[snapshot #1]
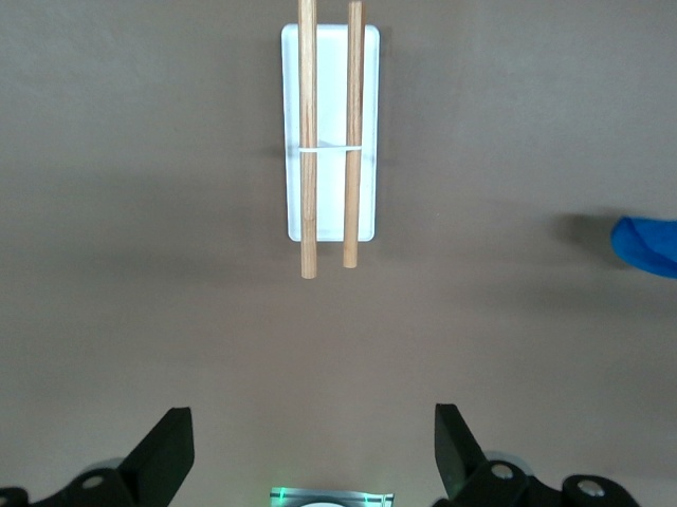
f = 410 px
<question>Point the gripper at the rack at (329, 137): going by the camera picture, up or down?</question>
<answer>up</answer>
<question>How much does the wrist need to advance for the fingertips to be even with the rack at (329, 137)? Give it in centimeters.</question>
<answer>30.8</answer>
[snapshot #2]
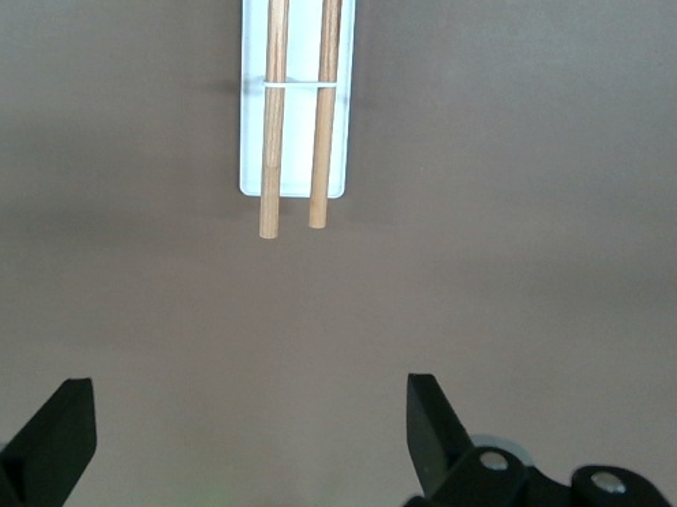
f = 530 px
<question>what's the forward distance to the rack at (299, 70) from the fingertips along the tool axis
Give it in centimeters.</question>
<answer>33.5</answer>
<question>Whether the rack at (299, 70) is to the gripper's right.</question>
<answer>yes</answer>
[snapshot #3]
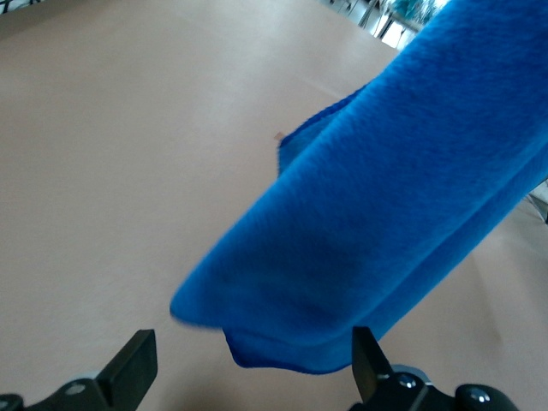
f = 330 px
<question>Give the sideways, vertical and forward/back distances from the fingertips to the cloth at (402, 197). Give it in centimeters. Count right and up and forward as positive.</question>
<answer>[7.0, 6.8, -0.2]</answer>
